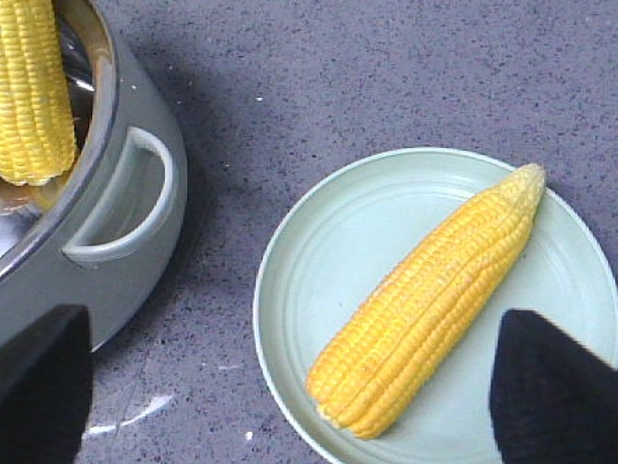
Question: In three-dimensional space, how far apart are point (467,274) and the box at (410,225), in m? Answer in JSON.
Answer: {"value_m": null}

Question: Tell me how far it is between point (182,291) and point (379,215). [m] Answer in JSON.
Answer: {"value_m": 0.132}

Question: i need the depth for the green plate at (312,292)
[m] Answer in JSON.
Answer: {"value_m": 0.416}

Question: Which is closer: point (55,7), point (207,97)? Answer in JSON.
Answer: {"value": "point (55,7)"}

